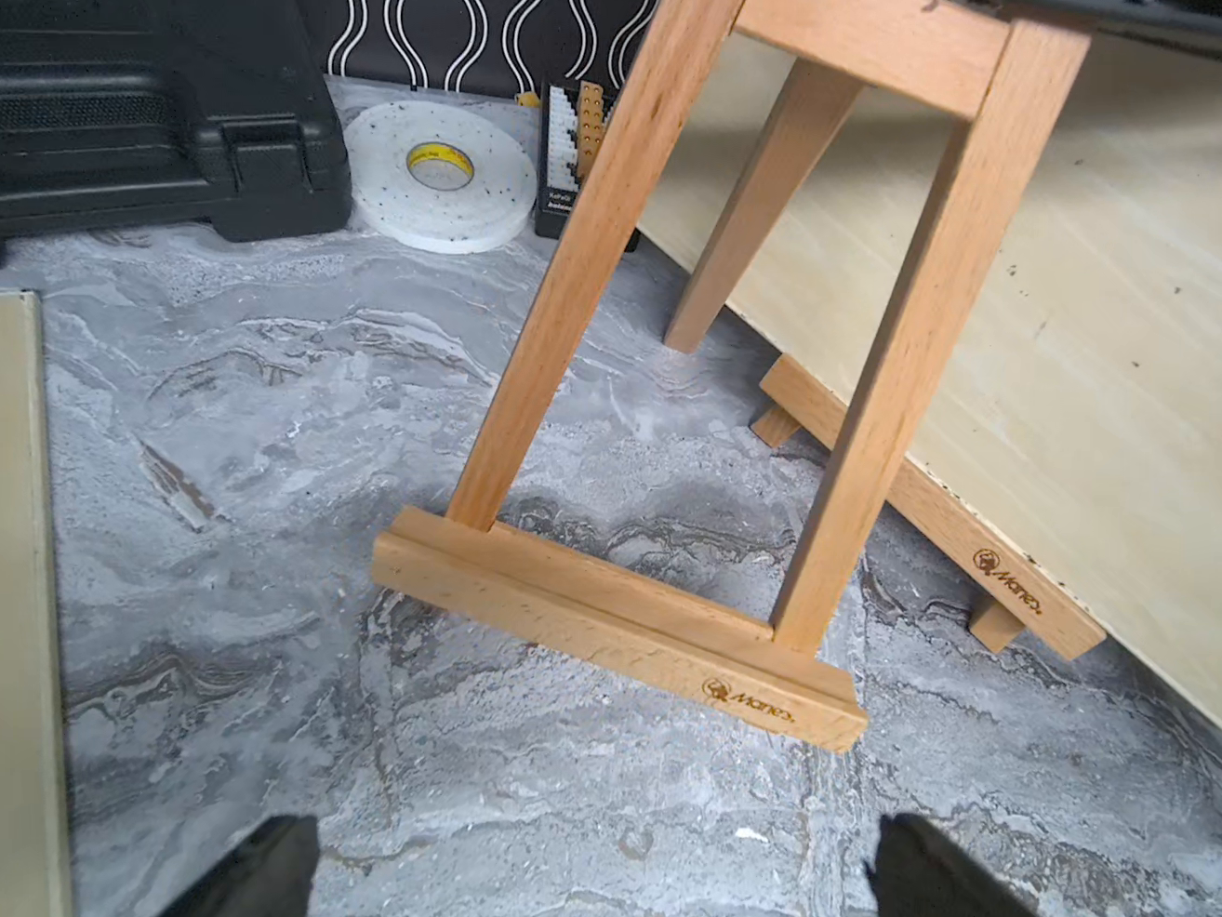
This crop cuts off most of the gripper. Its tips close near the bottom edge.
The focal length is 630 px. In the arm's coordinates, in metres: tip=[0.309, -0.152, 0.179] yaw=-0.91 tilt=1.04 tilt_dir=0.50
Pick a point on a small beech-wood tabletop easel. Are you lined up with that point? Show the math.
Small beech-wood tabletop easel: at (621, 644)
Going straight down, the gripper lands at: (486, 890)
Gap right in the picture: about 0.037 m
Gap up in the picture: about 0.072 m
Picture right, in the arm's axes = (cos(yaw), sin(yaw)) = (cos(-0.91), sin(-0.91)) = (0.614, -0.790)
Picture up, in the arm's axes = (-sin(yaw), cos(yaw)) = (0.790, 0.614)
Move = gap right * picture right + gap up * picture up = 0.037 * (0.614, -0.790) + 0.072 * (0.790, 0.614) = (0.080, 0.015) m
Target = tip + move = (0.309, -0.152) + (0.080, 0.015) = (0.389, -0.137) m
Length of the move = sqrt(0.080^2 + 0.015^2) = 0.081 m
Lined up (within 0.02 m)? 0.081 >= 0.02, so no
